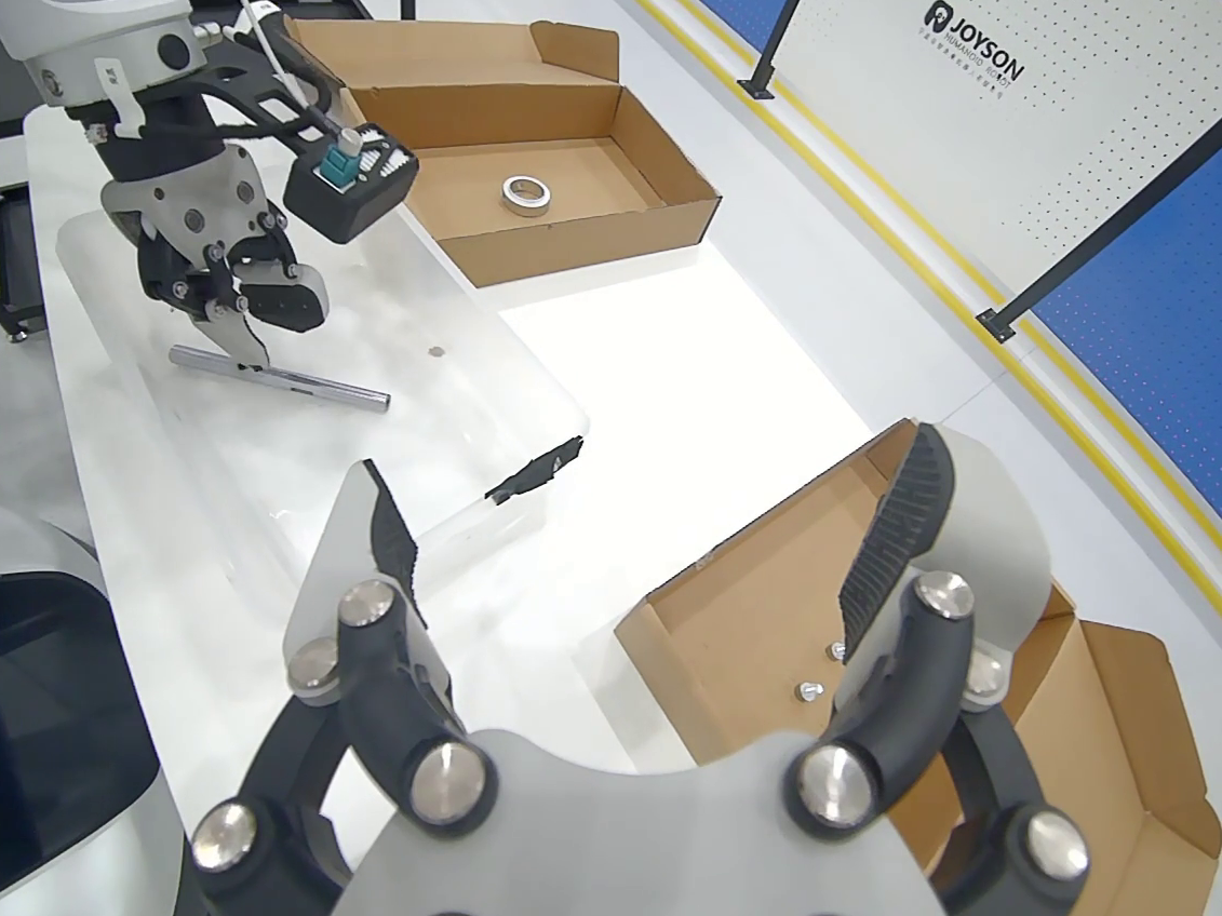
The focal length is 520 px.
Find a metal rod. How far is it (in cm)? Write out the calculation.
Location: (185, 357)
Edge pixels: (168, 353), (389, 404)
Span in pixels = sqrt((389 - 168)^2 + (404 - 353)^2) = 227 px
Real span ≈ 15.4 cm
Distance = focal length * real span / span in pixels = 520 * 15.4 / 227 = 35.3 cm
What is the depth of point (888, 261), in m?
1.826
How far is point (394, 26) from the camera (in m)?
0.648
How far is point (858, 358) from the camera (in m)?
1.536
